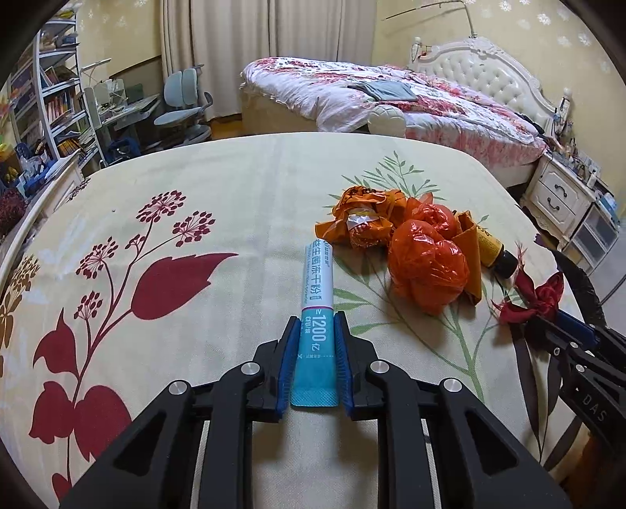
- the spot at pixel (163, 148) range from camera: 1.733 m
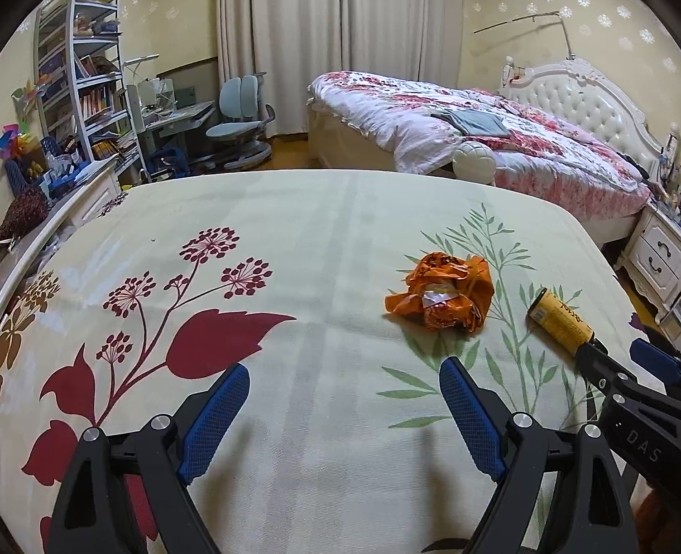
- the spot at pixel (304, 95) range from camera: 2.237 m
